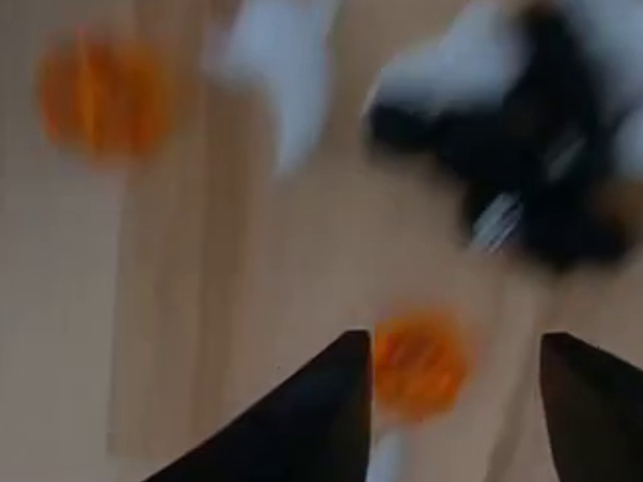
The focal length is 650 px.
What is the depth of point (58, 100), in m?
0.126
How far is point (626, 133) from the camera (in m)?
0.119
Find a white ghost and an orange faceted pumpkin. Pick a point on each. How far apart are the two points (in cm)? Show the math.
White ghost: pixel (272, 54), depth ≈ 11.8 cm
Orange faceted pumpkin: pixel (417, 348), depth ≈ 13.9 cm
Offset across the image ≈ 6.3 cm
Depth offset = 13.9 - 11.8 = 2.1 cm
Distance = sqrt(offset across the image^2 + depth offset^2) = sqrt(6.3^2 + 2.1^2) = 6.6 cm
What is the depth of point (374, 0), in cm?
12.2
